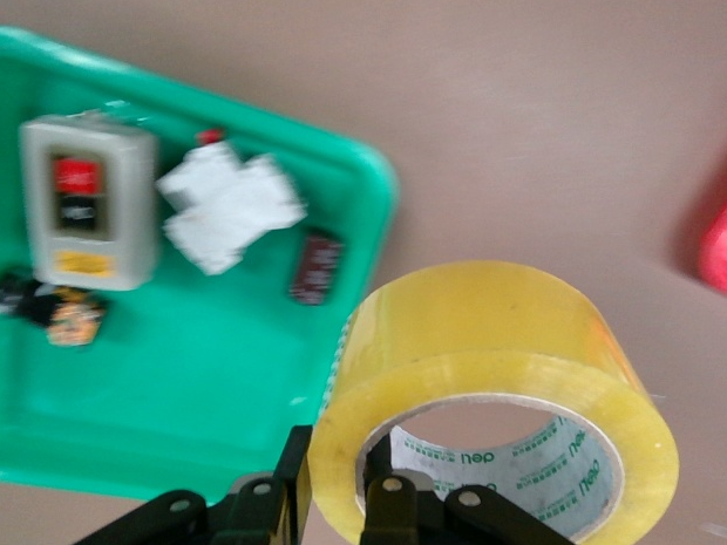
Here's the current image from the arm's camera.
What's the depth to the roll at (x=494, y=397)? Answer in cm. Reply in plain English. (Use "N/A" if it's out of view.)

Approximately 11.4 cm.

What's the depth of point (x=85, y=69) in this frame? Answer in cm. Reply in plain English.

The depth is 26.6 cm.

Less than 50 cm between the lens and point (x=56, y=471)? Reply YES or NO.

YES.

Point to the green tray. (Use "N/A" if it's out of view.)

(x=201, y=380)

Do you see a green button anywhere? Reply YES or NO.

NO.

